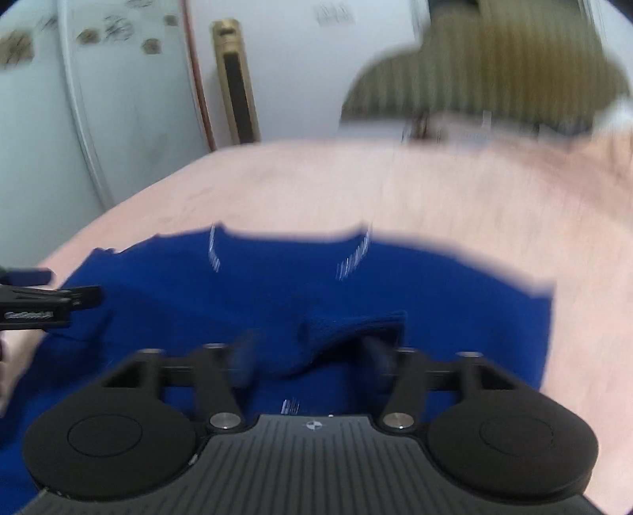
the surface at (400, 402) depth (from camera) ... 6.4 centimetres
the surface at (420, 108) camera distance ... 115.6 centimetres
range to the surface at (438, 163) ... 46.4 centimetres
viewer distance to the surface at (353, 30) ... 101.9 centimetres
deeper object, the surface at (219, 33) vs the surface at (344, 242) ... the surface at (219, 33)
